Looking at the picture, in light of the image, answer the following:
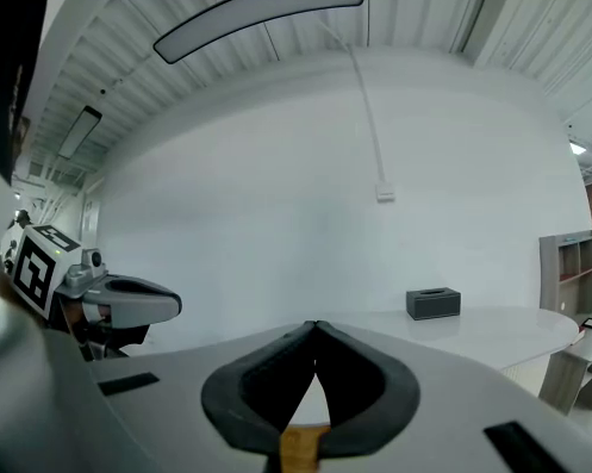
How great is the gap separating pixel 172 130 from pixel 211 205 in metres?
0.960

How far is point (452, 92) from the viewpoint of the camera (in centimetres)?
72.5

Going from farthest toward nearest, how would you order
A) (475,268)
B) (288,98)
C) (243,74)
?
(243,74)
(288,98)
(475,268)

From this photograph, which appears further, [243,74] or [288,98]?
[243,74]

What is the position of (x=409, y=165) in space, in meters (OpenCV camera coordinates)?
(0.573, -0.366, 0.774)

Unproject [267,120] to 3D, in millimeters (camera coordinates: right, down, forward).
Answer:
(-193, -730, 1021)

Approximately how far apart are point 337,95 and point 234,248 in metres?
1.108

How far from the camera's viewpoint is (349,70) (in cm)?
92.0

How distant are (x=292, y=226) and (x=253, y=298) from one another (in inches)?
16.88

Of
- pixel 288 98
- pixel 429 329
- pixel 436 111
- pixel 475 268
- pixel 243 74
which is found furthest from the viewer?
pixel 243 74

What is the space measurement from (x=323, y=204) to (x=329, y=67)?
104.2 centimetres

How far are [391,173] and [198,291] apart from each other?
1.274m

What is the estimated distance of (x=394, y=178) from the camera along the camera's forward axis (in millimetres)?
789

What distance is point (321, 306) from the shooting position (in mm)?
821

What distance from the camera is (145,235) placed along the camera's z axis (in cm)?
121.2

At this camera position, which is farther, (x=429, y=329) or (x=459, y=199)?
(x=459, y=199)

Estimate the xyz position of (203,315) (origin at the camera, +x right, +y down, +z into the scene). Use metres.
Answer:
(-0.569, 0.476, 0.999)

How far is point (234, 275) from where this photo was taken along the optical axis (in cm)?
96.2

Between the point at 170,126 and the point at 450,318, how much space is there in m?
2.306

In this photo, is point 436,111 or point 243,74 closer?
point 436,111

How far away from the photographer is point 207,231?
103.9cm

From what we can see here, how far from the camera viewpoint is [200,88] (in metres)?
1.277

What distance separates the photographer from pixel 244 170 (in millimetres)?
1015
